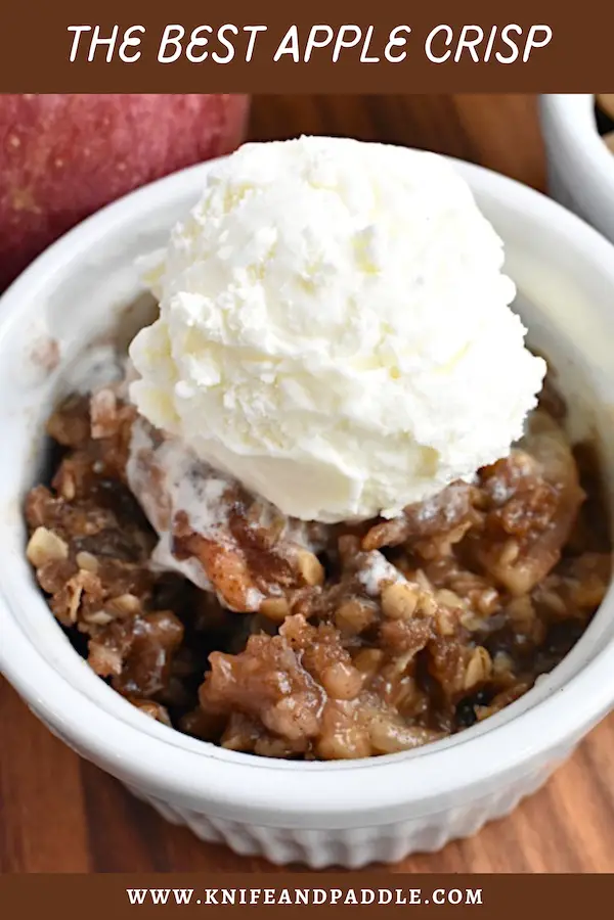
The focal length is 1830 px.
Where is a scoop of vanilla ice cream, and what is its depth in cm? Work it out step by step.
Pixel: (336, 330)
Endpoints: (176, 226), (511, 441)
Apparent size = √((511 - 176)² + (441 - 226)²) = 398 px
Real size ≈ 5.4 cm
Depth = focal length · real size / apparent size = 1830 · 5.4 / 398 = 24.8 cm
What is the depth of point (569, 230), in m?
0.28
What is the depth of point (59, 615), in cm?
26.2
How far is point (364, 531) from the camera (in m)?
0.26
